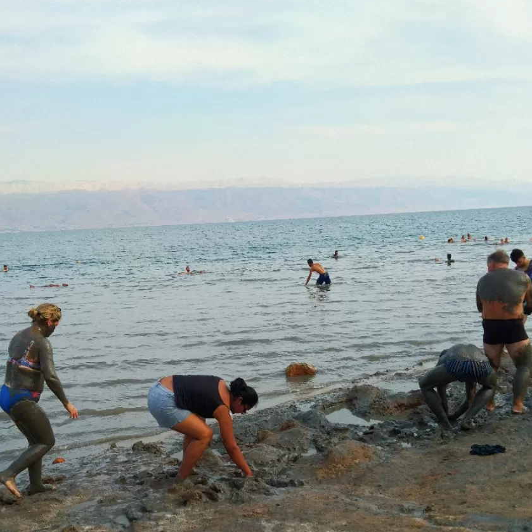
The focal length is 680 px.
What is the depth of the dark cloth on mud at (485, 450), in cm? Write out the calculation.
Edge pixels: (469, 450), (505, 450)
Actual span ≈ 35.8 cm
Span in pixels = 505 − 469 = 36 px
Distance = focal length × actual span ÷ span in pixels = 680 × 35.8 ÷ 36 = 676.2 cm
